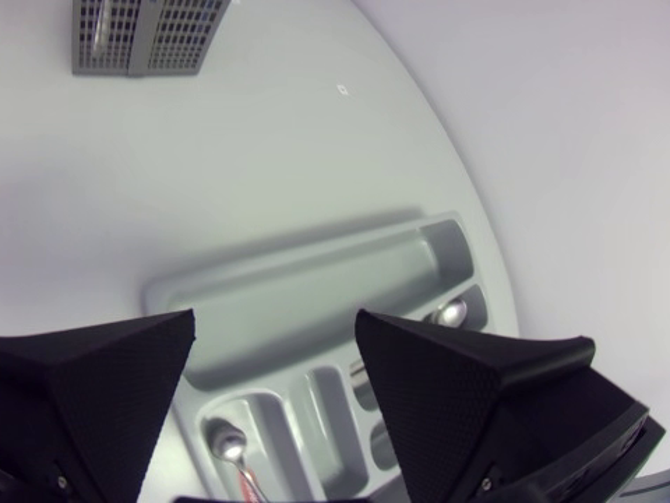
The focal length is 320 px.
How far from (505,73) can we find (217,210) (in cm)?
57.1

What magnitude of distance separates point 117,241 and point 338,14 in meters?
0.630

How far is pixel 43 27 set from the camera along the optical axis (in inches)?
6.96

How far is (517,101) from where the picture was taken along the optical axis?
18.79 inches

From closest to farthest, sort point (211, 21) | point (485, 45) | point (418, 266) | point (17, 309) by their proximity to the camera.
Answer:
point (17, 309) < point (211, 21) < point (418, 266) < point (485, 45)

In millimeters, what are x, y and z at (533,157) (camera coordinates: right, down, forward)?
(380, -164, 490)

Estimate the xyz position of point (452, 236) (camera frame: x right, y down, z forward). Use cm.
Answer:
(15.0, -1.7, 38.4)

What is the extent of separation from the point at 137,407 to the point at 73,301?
6.62 inches

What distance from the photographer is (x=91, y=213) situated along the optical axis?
0.622ft

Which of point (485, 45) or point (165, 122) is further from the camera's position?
point (485, 45)

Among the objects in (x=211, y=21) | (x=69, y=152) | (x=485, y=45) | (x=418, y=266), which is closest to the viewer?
(x=69, y=152)

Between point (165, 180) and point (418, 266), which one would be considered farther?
point (418, 266)

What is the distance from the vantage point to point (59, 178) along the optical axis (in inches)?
6.96

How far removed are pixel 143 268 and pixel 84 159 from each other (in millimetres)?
110

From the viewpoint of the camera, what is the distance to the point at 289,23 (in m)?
0.425

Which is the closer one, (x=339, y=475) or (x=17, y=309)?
(x=17, y=309)

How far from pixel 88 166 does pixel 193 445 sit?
0.754 feet

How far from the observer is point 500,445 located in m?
0.043

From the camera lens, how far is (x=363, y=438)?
0.737 ft

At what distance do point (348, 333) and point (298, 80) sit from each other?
1.053ft

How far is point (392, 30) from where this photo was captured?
601mm

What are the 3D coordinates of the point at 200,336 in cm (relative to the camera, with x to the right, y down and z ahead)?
(-9.9, 6.5, 21.8)

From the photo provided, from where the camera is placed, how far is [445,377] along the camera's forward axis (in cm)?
6.3
